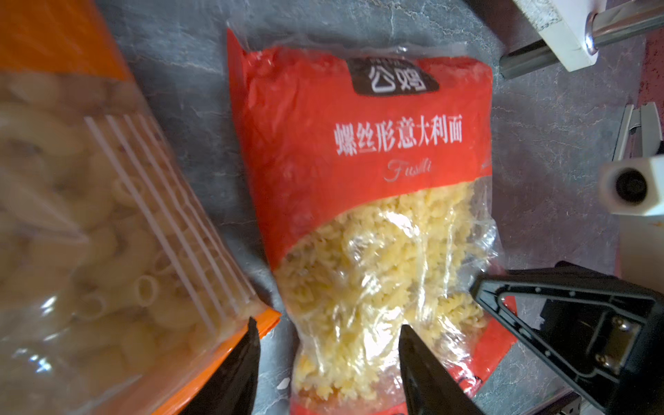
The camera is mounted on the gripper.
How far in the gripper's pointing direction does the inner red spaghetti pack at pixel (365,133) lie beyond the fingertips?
Still 5.3 cm.
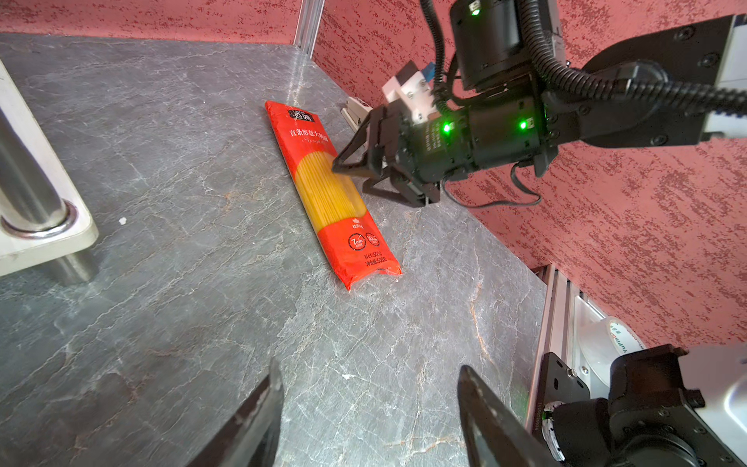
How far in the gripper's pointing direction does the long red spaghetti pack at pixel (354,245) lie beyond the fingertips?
Still 20.7 cm.
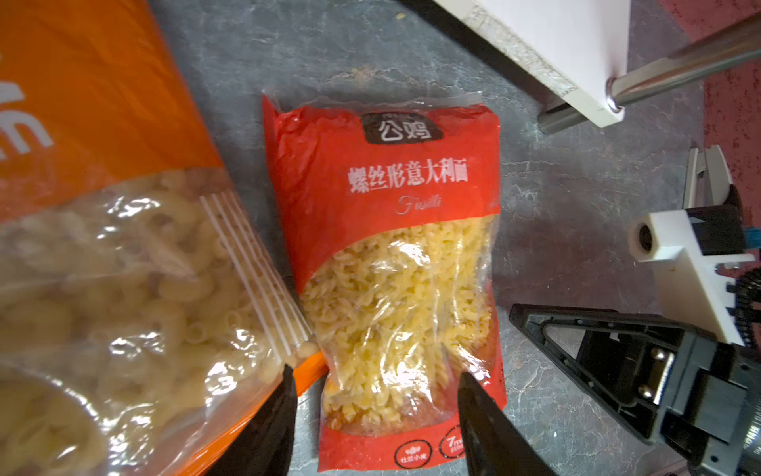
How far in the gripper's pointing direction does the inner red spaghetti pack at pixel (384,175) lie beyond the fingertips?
Still 8.6 cm.
